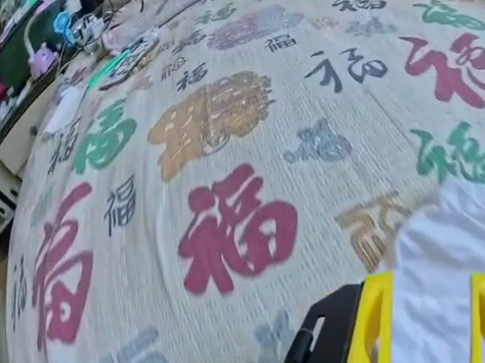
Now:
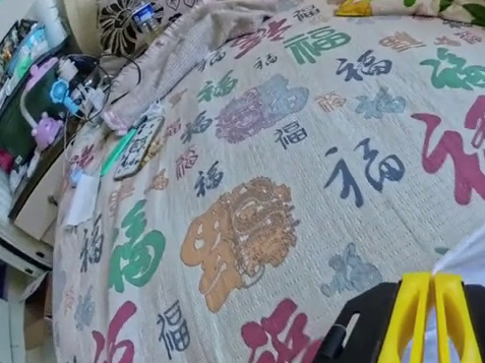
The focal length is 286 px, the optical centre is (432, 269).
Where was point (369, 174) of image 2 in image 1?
[352, 70]
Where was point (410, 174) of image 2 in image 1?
[392, 74]
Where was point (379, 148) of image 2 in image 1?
[365, 55]
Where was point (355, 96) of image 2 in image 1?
[347, 20]
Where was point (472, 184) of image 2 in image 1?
[453, 88]
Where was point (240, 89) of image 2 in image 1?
[237, 15]
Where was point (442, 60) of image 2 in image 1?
[434, 6]
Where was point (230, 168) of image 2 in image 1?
[215, 67]
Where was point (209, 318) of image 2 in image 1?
[160, 188]
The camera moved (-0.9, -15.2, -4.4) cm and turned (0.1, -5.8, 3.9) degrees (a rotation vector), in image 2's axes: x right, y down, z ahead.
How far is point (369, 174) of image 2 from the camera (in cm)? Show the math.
Match in image 1: (352, 70)
Lens distortion: too large to triangulate
Depth by eye ≈ 43.3 cm
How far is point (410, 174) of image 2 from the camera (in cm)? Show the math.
Match in image 1: (392, 74)
Lens distortion: too large to triangulate
Depth by eye ≈ 43.7 cm
